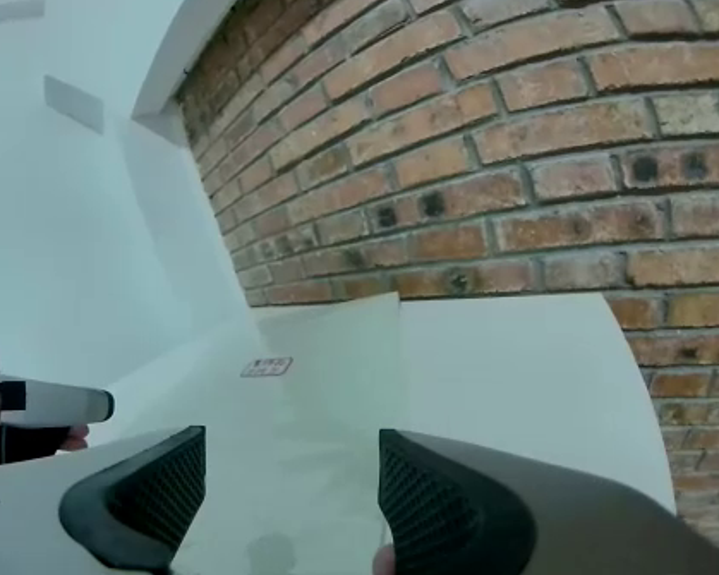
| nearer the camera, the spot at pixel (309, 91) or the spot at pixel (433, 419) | the spot at pixel (433, 419) |
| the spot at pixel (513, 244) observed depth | 34.4 cm |
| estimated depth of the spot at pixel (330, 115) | 39.8 cm |
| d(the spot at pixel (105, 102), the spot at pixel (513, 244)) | 99.3 cm |
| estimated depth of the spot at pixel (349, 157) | 41.3 cm |
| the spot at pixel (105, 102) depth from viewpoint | 40.7 cm |
